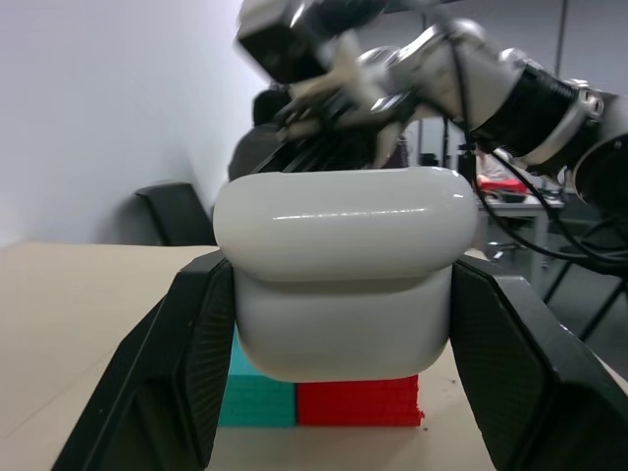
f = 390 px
From the camera, how far is pixel x=555, y=141, in millimeters?
Answer:
Somewhere near 267mm.
How long would a straight line from pixel x=555, y=141 to the white case at x=342, y=286 be, in millimeters?
Answer:
My estimate is 264mm.
How much is the distance from pixel x=353, y=379 to pixel x=254, y=39, in millimeters?
Answer:
I get 151mm.
